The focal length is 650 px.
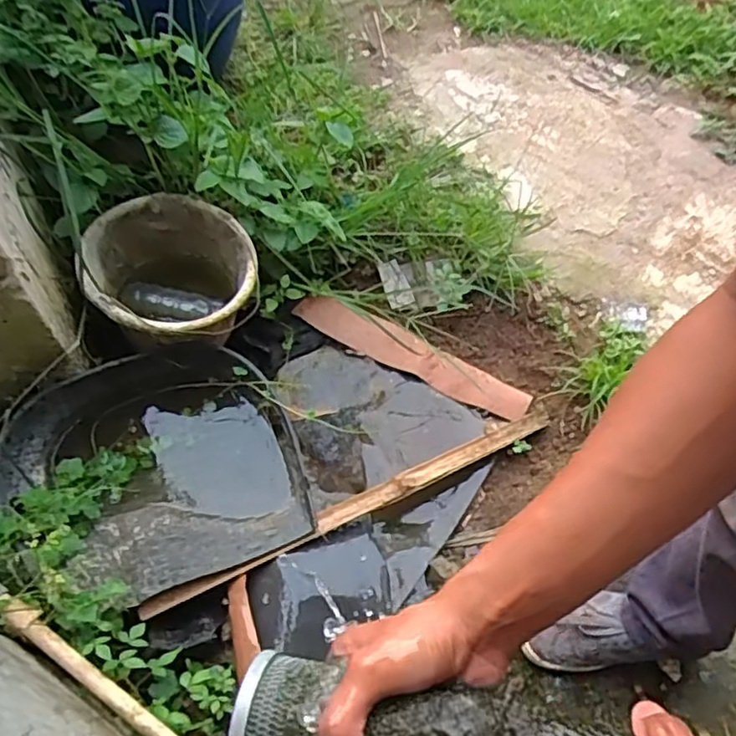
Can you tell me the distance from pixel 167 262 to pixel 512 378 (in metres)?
0.684

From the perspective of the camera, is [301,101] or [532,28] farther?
[532,28]

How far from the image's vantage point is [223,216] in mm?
1109

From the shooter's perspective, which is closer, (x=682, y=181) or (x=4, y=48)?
(x=4, y=48)

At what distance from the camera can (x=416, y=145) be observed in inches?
60.11

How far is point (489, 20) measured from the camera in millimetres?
1867

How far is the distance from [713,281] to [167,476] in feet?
3.827

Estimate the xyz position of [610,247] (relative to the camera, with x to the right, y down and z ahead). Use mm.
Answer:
(535, -266, 1430)

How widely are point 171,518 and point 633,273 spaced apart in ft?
3.444

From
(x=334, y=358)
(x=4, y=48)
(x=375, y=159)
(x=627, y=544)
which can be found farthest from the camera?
(x=375, y=159)

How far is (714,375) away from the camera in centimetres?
33.6

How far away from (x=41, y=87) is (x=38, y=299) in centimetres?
42.2

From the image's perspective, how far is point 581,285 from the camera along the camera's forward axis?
4.480 ft

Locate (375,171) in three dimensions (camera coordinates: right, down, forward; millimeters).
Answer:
(16, -438, 1445)

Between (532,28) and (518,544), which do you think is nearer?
(518,544)

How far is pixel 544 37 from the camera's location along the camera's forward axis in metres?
1.821

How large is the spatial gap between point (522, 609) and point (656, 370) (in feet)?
0.496

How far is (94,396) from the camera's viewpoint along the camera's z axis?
1039 mm

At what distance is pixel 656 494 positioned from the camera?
1.125 feet

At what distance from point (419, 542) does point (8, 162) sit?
0.852m

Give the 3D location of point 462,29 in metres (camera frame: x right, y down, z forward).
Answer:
(0.270, -0.972, 1.866)

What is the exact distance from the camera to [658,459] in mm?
343

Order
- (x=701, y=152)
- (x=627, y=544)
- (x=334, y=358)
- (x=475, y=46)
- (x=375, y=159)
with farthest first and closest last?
1. (x=475, y=46)
2. (x=701, y=152)
3. (x=375, y=159)
4. (x=334, y=358)
5. (x=627, y=544)
